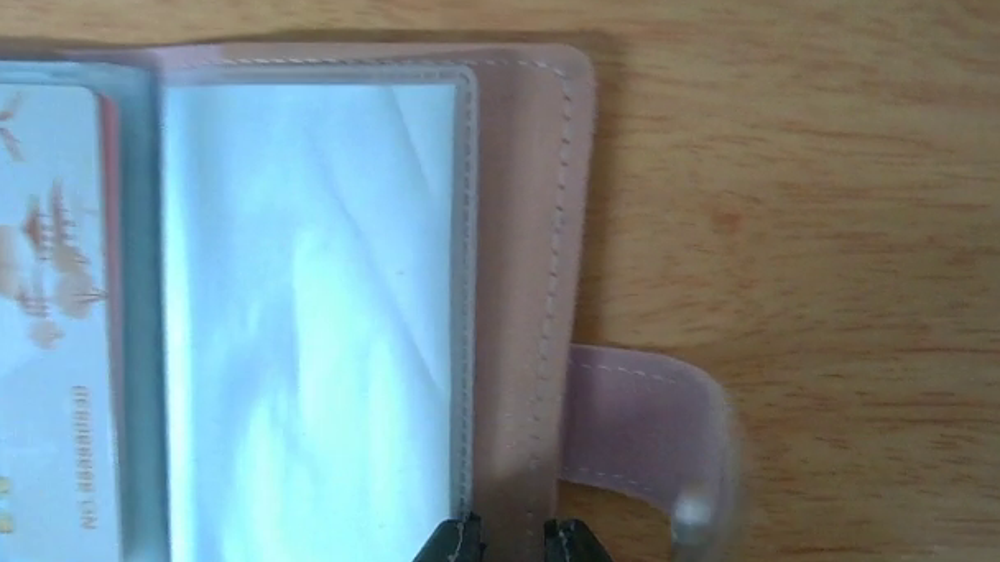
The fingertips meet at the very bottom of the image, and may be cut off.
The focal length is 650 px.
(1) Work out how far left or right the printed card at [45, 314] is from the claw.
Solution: Around 8.1 cm to the left.
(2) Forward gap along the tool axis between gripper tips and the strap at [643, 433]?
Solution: Something like 0.7 cm.
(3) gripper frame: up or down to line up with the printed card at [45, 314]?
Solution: Go up.
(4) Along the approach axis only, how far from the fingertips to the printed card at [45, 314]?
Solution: 2.8 cm along the approach axis.
